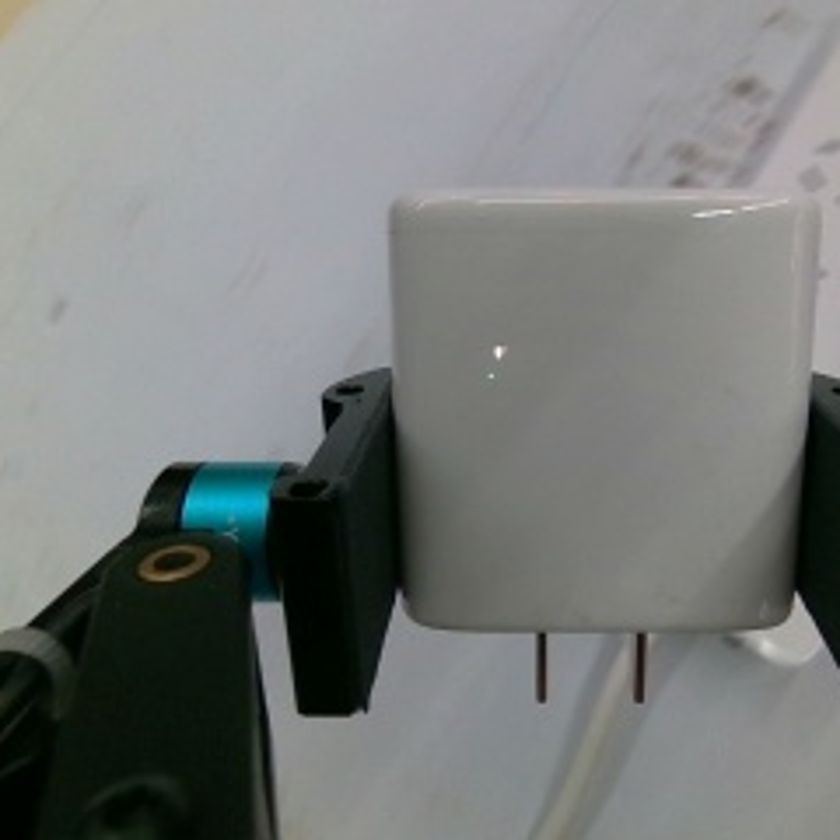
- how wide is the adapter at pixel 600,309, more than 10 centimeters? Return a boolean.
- False
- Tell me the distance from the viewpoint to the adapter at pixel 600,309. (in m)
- 0.087 meters.
